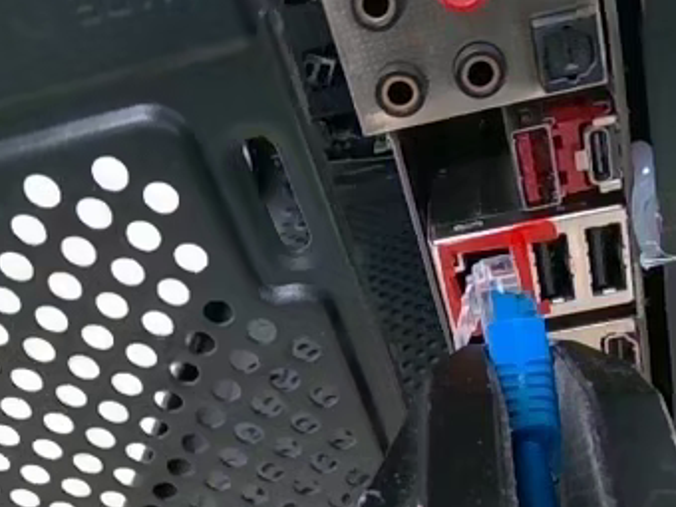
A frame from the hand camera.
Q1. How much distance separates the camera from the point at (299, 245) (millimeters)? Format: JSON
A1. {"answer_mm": 119}

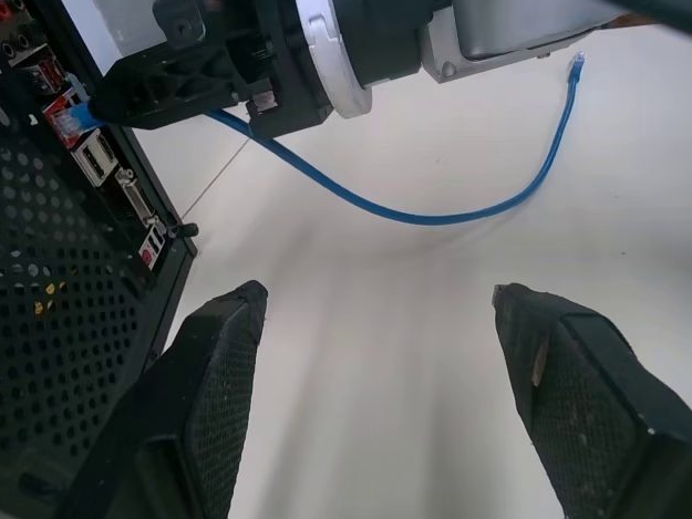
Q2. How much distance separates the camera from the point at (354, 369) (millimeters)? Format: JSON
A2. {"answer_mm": 216}

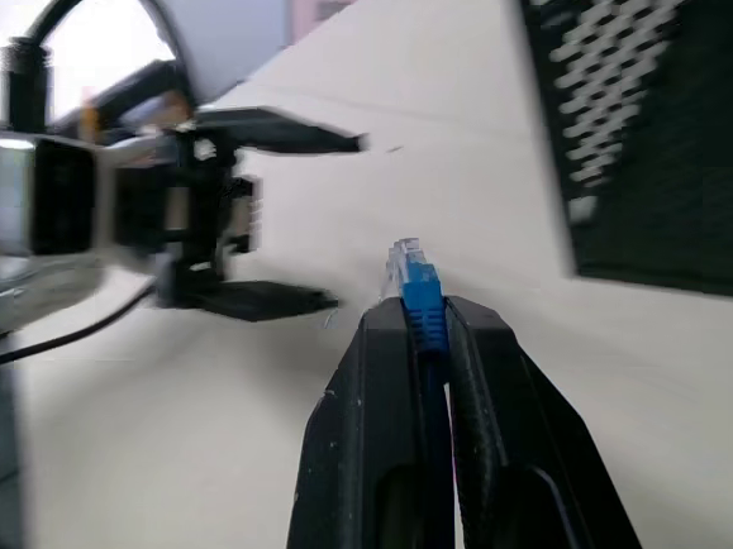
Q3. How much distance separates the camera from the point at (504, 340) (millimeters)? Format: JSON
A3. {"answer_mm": 75}

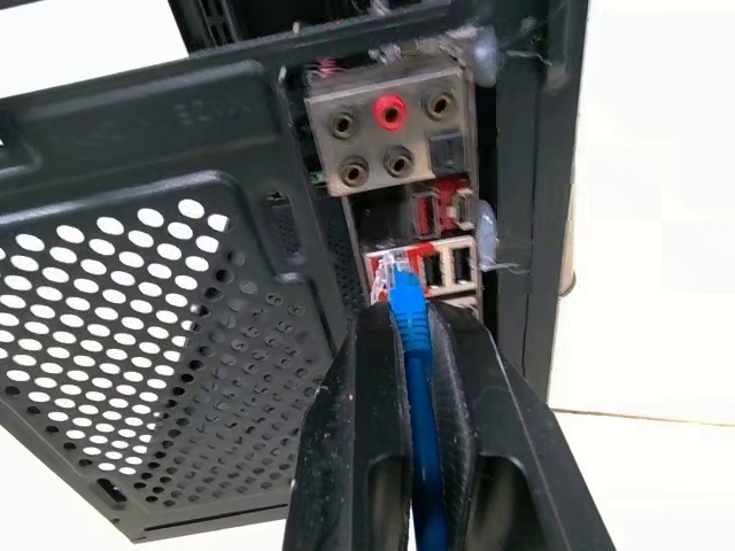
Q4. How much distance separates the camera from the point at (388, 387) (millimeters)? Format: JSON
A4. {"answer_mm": 66}

